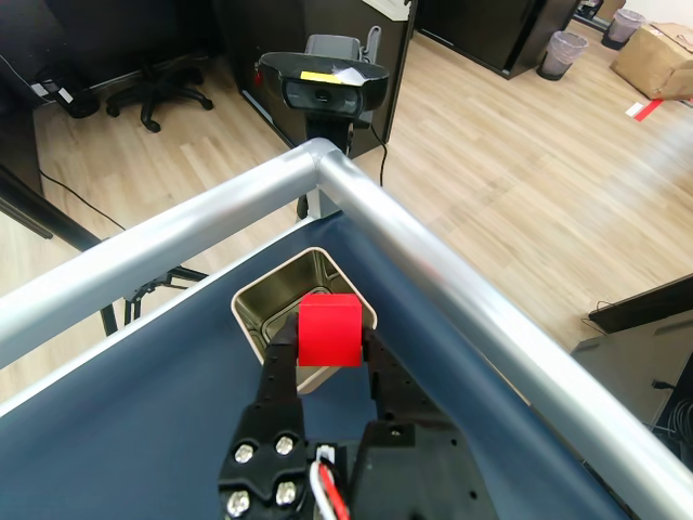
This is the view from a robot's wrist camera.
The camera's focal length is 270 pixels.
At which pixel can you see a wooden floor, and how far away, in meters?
(x=519, y=161), 1.440 metres
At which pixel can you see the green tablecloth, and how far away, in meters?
Can't see any green tablecloth.
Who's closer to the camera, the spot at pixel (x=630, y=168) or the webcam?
The webcam.
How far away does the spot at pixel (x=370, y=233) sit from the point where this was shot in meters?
Around 0.209 metres.
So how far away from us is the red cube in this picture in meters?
Around 0.139 metres.
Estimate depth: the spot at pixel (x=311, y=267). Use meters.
Around 0.220 metres.
